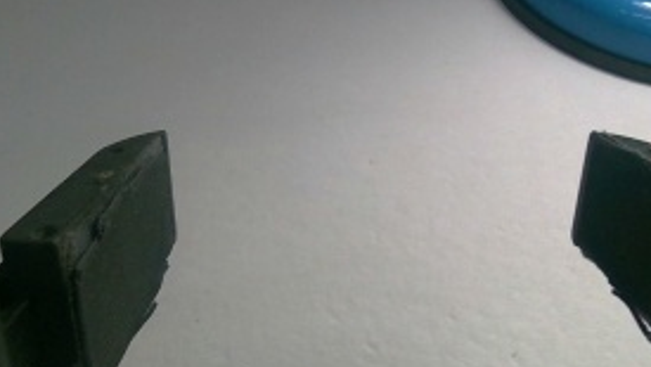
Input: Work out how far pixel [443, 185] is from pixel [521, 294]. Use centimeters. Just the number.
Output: 3.9
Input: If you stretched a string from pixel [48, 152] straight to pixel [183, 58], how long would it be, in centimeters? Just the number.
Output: 5.9
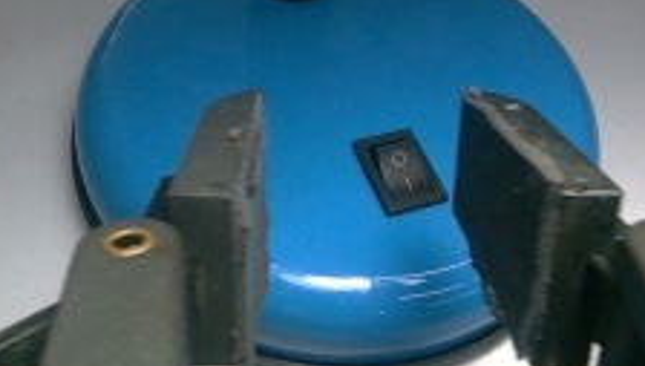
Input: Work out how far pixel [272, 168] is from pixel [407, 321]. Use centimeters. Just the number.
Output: 4.5
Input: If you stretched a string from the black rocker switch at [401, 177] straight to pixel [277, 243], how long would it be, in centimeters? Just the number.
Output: 3.2
